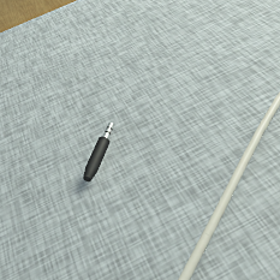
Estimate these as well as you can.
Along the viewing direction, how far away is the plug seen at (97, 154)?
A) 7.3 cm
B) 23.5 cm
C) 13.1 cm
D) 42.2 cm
B)
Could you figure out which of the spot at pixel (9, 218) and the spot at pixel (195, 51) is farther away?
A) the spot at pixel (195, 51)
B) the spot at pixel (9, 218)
A)
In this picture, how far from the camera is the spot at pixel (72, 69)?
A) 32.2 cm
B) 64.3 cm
A)
